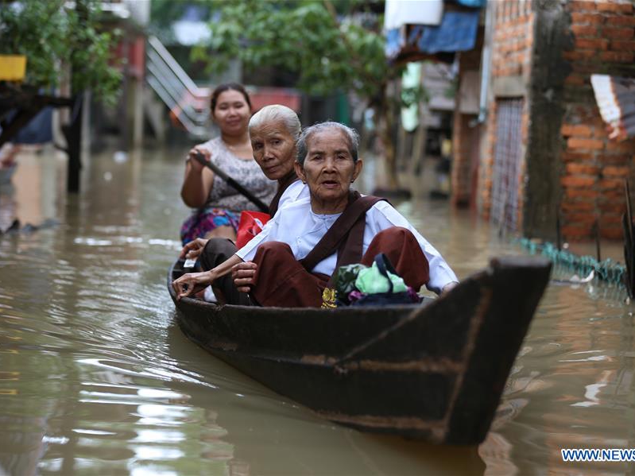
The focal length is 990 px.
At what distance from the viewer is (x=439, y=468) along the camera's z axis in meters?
3.66

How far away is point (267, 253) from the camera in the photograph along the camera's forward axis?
4.42 m

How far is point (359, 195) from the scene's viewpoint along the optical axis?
457 centimetres

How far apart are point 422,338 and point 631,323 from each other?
323 centimetres

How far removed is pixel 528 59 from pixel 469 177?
202 inches

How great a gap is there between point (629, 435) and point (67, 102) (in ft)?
33.8

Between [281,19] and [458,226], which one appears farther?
[281,19]

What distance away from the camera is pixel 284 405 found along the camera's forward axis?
433 centimetres

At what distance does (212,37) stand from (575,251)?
30.6 ft

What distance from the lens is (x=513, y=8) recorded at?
11084 millimetres

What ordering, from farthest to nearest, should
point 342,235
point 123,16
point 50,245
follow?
1. point 123,16
2. point 50,245
3. point 342,235

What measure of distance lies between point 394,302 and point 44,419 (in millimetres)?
1520

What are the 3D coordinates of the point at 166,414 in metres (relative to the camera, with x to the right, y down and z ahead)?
(-0.64, 0.75, 4.20)

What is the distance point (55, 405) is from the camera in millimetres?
4263

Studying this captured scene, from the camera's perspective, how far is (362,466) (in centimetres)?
366

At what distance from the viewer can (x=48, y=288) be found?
23.4 ft

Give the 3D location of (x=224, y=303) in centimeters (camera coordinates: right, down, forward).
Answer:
(-49, 34, 522)

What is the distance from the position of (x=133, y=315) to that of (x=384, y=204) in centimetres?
255

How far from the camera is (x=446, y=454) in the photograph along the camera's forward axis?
149 inches

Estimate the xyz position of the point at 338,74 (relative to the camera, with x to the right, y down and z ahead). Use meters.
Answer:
(0.35, -2.73, 16.48)

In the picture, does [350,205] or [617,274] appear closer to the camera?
[350,205]

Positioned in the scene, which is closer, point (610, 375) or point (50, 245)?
point (610, 375)

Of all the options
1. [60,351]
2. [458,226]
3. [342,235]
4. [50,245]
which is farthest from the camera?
[458,226]
